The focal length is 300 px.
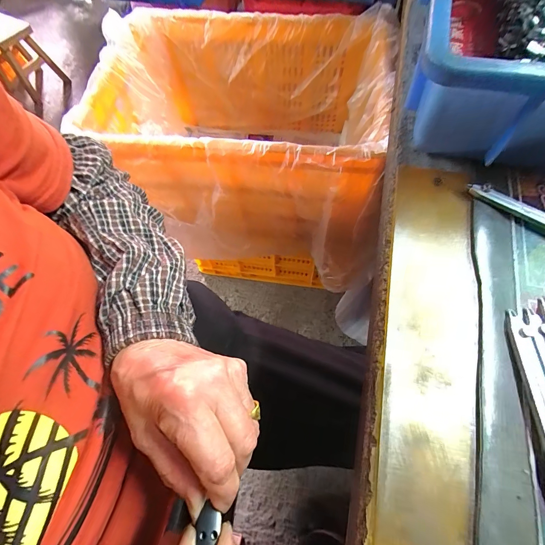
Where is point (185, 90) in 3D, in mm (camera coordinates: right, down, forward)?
(-204, -426, 720)

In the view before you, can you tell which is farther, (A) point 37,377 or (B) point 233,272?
(B) point 233,272

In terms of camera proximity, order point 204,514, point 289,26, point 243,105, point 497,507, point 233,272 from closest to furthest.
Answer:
point 497,507 → point 204,514 → point 289,26 → point 243,105 → point 233,272

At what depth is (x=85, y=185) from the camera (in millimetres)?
265

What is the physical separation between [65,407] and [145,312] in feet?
0.233

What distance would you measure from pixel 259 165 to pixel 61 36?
1878 mm

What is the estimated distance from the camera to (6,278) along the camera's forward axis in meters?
0.163

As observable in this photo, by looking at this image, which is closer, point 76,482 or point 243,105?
point 76,482

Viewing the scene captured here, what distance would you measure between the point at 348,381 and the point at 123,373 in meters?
0.207

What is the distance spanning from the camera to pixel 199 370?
16.7cm

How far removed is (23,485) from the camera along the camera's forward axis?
152 mm

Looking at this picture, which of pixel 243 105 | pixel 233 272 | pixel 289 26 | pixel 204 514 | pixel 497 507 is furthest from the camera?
pixel 233 272

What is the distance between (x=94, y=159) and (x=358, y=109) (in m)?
0.448

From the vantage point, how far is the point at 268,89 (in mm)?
663

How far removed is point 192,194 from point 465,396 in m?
0.499

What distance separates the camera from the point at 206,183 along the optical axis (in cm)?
49.5

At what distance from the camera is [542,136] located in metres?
0.209

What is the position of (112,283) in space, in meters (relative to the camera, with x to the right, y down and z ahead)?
(-0.111, 0.008, 0.213)

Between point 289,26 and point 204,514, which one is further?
point 289,26

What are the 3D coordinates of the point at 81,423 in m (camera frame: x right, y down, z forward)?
(-0.114, 0.091, 0.182)

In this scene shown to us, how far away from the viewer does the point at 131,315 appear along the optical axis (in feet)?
0.697

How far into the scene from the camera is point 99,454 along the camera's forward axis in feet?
0.607

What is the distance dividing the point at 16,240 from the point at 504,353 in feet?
0.954
